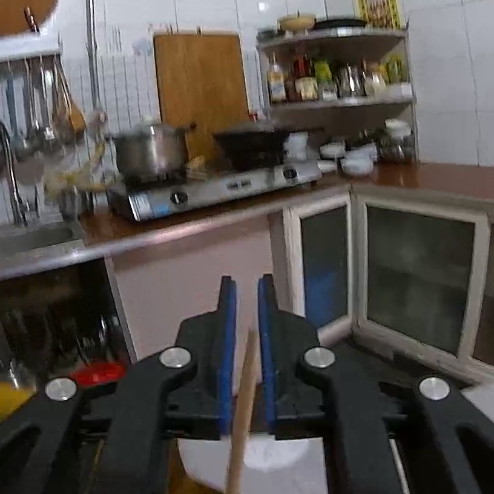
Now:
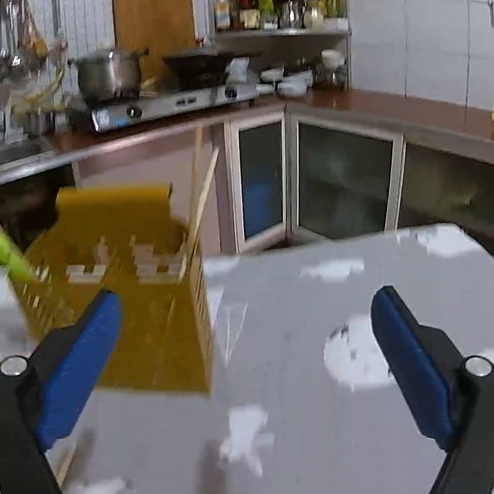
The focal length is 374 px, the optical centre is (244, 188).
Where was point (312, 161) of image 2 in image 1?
[381, 247]
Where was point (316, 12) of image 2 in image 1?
[377, 78]
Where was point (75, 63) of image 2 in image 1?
[114, 139]
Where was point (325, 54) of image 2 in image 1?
[389, 125]
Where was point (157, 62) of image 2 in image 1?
[207, 139]
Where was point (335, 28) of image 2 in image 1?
[399, 94]
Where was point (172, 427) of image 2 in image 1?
out of view
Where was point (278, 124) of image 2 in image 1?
[343, 208]
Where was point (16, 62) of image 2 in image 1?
[49, 135]
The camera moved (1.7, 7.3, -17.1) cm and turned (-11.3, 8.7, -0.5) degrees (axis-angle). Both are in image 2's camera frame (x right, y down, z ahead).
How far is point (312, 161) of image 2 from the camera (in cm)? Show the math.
In image 1: (381, 247)
Lens distortion: too large to triangulate
Depth ≈ 158.9 cm
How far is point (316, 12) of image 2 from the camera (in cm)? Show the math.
In image 1: (377, 78)
Lens distortion: too large to triangulate
Depth ≈ 173.6 cm
